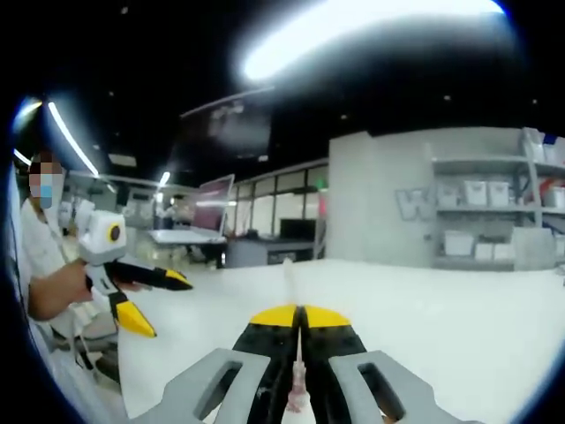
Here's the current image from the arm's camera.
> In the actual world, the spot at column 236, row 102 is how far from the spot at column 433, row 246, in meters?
2.513 m
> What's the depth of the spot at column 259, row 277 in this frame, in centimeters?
69.1 cm
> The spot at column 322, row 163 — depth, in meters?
3.854 m
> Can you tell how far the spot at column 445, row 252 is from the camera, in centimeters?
168.8 cm
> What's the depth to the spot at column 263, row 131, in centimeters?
65.9 cm
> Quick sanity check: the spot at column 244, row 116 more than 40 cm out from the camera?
yes
